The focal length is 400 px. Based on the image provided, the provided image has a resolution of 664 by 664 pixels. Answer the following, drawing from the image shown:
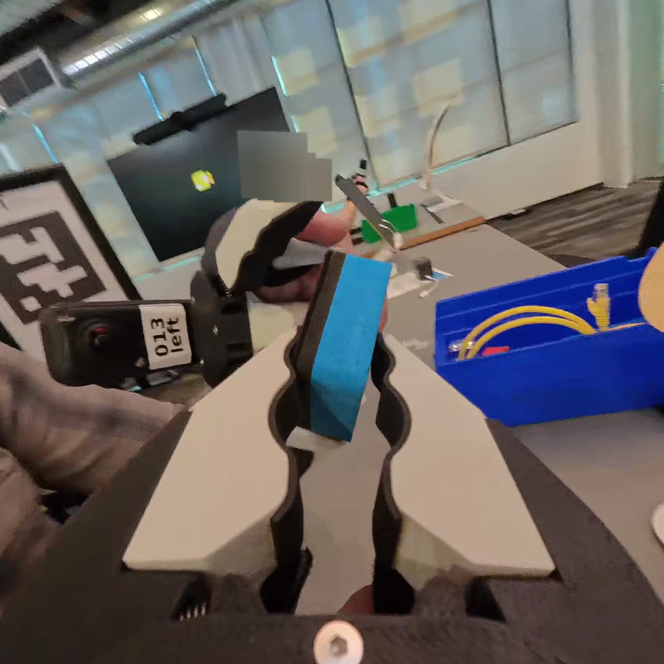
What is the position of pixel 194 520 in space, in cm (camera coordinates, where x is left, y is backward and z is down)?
(2.4, -6.6, 3.3)

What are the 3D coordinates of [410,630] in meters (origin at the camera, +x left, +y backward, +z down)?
(-0.010, -0.047, 0.038)

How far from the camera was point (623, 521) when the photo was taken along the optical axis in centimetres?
30.0

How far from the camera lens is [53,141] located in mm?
5138

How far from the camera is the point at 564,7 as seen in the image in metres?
4.30

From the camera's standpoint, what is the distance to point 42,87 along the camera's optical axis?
13.805 feet

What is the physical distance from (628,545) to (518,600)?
1.060 feet

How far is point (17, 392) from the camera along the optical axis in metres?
0.35

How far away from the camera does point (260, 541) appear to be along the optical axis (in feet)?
0.21

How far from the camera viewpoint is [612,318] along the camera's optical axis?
0.56 m

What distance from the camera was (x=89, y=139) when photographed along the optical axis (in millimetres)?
5101

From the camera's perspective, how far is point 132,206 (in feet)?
12.84

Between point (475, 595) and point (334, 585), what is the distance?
0.33 m

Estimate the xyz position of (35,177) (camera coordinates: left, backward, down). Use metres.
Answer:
(0.497, -0.713, -0.253)

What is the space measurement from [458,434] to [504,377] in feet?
1.19
